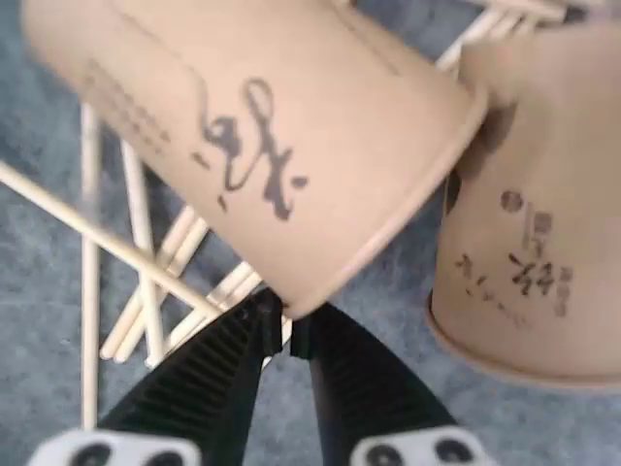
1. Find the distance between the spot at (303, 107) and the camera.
9.1 cm
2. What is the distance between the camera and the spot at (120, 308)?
18.0 cm
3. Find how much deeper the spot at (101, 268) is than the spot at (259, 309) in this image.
5.4 cm
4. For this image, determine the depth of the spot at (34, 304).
17.7 cm
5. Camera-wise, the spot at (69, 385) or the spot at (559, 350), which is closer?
the spot at (559, 350)
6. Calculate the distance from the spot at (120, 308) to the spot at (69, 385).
4.9 cm
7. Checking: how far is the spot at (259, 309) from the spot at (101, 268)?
8.8 cm
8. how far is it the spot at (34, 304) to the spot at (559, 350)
18.9 cm
